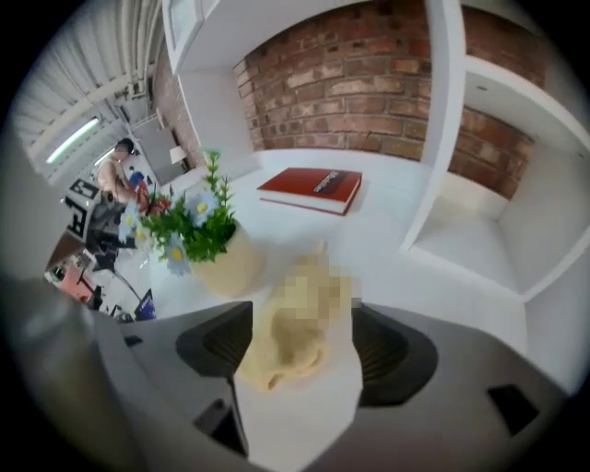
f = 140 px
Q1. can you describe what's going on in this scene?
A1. a gripper is reaching over a white desk with a crumpled, cream-coloured soft item between its jaws. there's a flowering potted plant and a red book on the desk, with shelves and a brick wall behind. off to the left, a person is in a cluttered room with strip lights on the ceiling.

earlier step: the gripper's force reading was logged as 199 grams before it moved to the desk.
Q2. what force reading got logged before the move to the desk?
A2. 199 grams

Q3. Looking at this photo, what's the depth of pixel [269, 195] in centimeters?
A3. About 36.9 centimetres

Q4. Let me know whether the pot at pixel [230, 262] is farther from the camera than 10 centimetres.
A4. Yes

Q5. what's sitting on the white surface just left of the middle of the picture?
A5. a potted plant with pale blue flowers

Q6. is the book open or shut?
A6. the book is shut and lying flat.

